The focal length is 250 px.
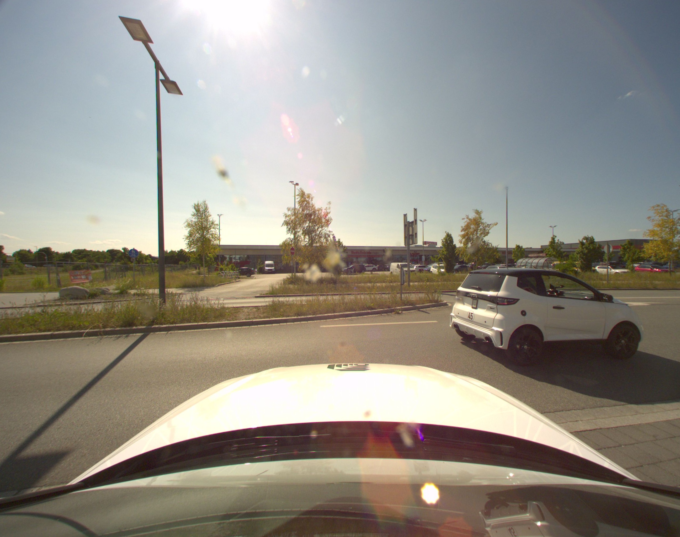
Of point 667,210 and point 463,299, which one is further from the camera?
point 667,210

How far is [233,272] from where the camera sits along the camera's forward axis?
35030 millimetres

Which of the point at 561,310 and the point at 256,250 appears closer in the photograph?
the point at 561,310

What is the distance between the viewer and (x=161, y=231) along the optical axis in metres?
7.02

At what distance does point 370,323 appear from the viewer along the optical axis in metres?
6.39

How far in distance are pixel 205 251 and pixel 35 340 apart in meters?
15.8

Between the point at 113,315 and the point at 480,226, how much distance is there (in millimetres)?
24730

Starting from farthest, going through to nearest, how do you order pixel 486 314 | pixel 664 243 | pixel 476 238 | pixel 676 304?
pixel 664 243 → pixel 476 238 → pixel 676 304 → pixel 486 314

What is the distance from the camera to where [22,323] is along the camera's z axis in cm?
590

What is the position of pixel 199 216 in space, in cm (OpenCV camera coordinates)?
(-1154, -392, 2021)

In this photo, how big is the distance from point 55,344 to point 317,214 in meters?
17.5

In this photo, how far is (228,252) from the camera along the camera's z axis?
202 ft

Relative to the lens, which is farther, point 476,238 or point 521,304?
point 476,238

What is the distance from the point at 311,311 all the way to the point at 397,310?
2628mm

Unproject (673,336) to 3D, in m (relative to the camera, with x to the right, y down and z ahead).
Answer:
(6.75, 1.41, 5.23)

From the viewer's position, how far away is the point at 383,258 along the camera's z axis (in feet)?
217

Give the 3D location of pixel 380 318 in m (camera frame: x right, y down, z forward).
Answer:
(0.97, 1.39, 7.00)

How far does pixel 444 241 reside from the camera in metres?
28.9

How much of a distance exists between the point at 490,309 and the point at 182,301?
28.0 feet

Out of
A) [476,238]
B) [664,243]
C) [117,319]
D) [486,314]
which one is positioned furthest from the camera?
[664,243]

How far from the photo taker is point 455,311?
4.17m

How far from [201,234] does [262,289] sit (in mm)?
8492

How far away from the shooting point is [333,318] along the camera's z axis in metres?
6.91
